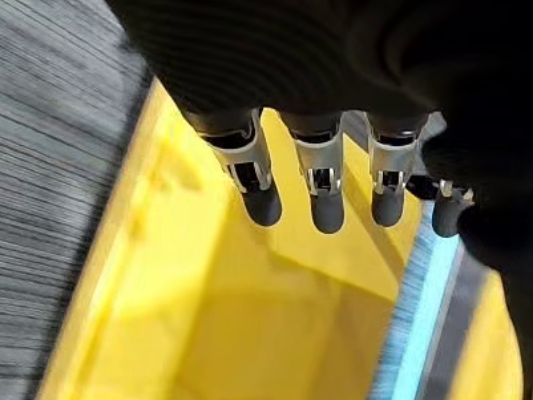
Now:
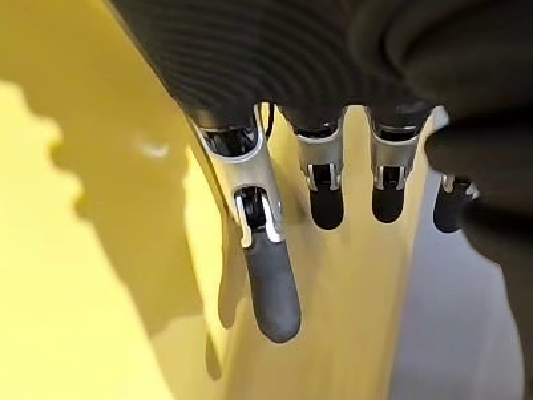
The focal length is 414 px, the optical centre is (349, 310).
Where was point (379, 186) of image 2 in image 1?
on the gripper
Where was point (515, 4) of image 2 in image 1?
on the gripper
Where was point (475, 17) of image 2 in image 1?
on the gripper
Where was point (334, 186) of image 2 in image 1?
on the gripper
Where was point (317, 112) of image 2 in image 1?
on the gripper
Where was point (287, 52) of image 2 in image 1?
on the gripper
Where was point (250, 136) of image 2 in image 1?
on the gripper
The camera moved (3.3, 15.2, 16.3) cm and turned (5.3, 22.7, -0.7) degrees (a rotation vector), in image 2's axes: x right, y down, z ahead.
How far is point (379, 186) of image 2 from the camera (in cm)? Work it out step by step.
Match in image 1: it moves with the camera, so can't triangulate
Depth by eye: about 17.4 cm
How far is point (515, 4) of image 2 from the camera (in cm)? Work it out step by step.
Match in image 1: it moves with the camera, so can't triangulate
Depth by eye: about 4.3 cm
